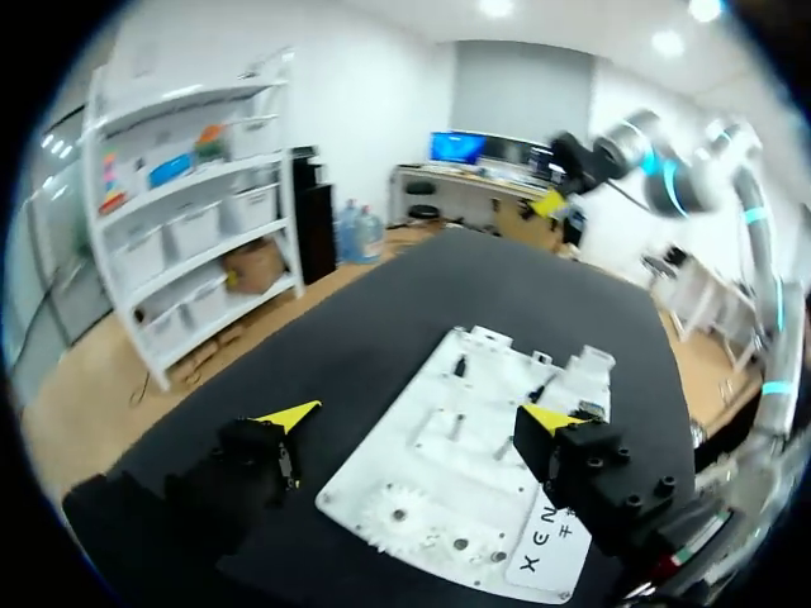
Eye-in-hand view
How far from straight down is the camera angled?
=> roughly 56°
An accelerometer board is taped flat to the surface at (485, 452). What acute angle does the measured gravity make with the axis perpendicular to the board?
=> roughly 1°
